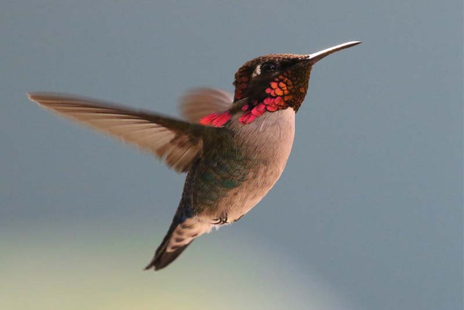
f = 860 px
The camera's distance to the hummingbird seen at (x=213, y=141) comes out to 147 millimeters.
Based on the photo, the length of the hummingbird seen at (x=213, y=141) is estimated at 55 millimeters.
